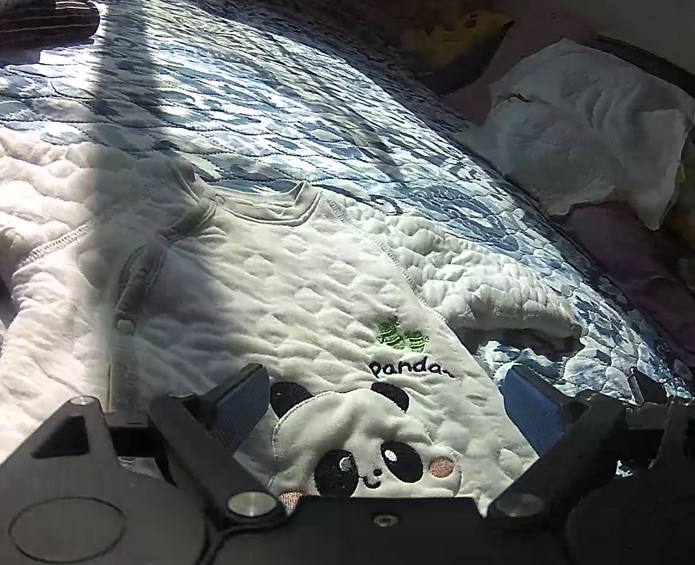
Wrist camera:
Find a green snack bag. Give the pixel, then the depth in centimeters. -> I'd need a view that shows the green snack bag, and this one doesn't.
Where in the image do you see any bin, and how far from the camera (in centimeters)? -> I don't see any bin in this image.
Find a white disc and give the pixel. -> This image doesn't seem to have a white disc in it.
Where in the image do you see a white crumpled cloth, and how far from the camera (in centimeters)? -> (585, 129), 89 centimeters
